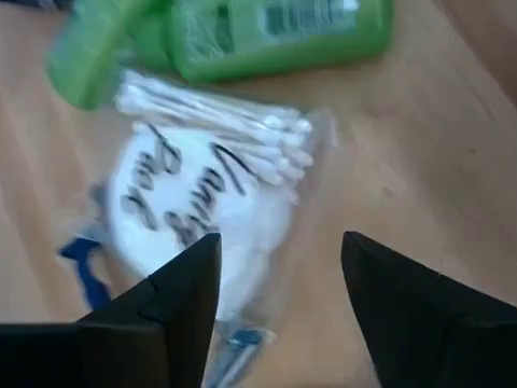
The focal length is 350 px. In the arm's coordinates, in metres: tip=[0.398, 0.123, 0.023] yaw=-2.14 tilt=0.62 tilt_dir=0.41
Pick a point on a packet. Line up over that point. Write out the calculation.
Packet: pixel (199, 205)
Spot straight below the gripper: (322, 239)
Offset right in the image ≈ -0.041 m
Offset up in the image ≈ 0.013 m
Image right, in the arm's axes = (cos(yaw), sin(yaw)) = (cos(-2.14), sin(-2.14)) = (-0.539, -0.842)
Image up, in the arm's axes = (-sin(yaw), cos(yaw)) = (0.842, -0.539)
Move = offset right × image right + offset up × image up = -0.041 × (-0.539, -0.842) + 0.013 × (0.842, -0.539) = (0.033, 0.028) m
Goal = tip + move = (0.398, 0.123) + (0.033, 0.028) = (0.431, 0.151) m
Distance to move = √(0.033² + 0.028²) = 0.043 m
Lined up before moving (within 0.02 m)? 0.043 ≥ 0.02, so no
